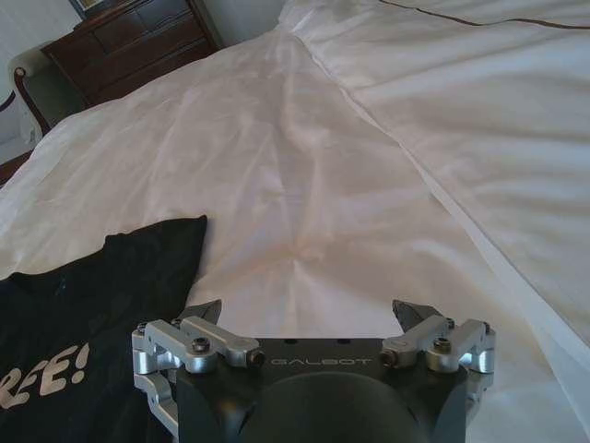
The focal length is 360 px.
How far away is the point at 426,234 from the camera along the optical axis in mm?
339

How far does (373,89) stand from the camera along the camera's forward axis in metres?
0.505

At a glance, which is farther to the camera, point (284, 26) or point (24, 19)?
point (24, 19)

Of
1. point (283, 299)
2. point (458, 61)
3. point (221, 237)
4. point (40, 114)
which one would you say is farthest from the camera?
point (40, 114)

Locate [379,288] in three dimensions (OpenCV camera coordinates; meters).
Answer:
(0.076, 0.055, 0.310)

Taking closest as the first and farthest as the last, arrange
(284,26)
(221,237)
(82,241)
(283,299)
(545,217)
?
(545,217) → (283,299) → (221,237) → (82,241) → (284,26)

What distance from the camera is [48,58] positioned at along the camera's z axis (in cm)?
261.5

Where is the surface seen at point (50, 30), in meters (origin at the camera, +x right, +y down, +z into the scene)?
(-1.955, -1.571, 2.900)

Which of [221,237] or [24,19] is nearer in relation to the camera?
[221,237]

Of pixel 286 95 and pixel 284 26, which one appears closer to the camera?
pixel 286 95

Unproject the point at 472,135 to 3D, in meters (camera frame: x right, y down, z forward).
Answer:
(0.166, -0.082, 0.328)

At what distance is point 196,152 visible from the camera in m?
0.686

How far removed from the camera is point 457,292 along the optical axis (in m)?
0.279

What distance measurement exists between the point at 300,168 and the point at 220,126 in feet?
0.923

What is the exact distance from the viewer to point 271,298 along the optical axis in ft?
1.169

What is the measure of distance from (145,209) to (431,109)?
472 mm

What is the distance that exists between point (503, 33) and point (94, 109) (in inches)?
56.39

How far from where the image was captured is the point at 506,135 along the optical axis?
0.303m

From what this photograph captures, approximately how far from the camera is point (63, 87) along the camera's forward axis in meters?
2.857

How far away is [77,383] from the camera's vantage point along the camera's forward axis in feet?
1.276

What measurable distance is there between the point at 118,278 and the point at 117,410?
219mm

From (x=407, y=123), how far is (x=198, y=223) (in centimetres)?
30.7

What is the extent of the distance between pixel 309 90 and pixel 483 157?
0.465 metres
